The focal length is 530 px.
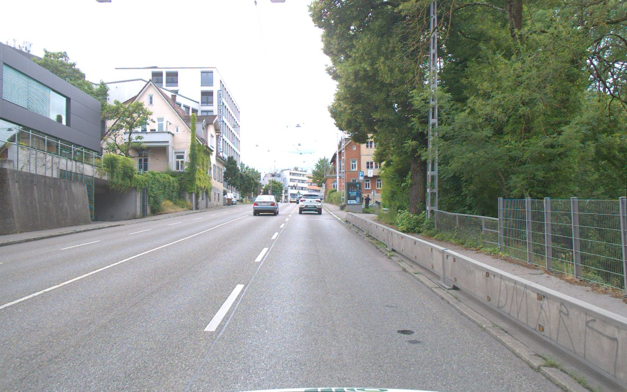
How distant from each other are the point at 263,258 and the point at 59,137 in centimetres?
3198

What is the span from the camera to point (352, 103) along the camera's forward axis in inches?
765

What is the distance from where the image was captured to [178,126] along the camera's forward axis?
58.4m

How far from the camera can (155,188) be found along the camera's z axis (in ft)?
146

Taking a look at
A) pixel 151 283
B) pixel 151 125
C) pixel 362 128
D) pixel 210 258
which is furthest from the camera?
pixel 151 125

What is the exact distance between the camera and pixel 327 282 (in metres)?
9.24

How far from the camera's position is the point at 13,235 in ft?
68.1

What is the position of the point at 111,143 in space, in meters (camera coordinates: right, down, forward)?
(-22.82, -5.22, 58.12)

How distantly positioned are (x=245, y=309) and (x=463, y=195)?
15279mm

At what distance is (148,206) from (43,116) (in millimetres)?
10398

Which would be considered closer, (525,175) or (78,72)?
(525,175)

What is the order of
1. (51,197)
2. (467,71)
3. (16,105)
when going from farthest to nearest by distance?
(16,105)
(51,197)
(467,71)

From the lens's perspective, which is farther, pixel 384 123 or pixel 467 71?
pixel 384 123

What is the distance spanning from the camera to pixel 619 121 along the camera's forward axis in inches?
789

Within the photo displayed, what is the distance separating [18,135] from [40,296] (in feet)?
62.3

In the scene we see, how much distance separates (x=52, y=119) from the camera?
3730 cm

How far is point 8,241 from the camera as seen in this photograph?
18.3 meters

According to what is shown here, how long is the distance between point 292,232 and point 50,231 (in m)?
11.1

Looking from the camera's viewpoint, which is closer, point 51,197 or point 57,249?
point 57,249

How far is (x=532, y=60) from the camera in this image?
13577mm

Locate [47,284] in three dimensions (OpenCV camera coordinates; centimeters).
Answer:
(-462, 149, 898)

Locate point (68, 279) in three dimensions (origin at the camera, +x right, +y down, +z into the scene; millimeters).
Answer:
(-4425, 1469, 9335)

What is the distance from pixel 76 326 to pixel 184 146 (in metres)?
54.0
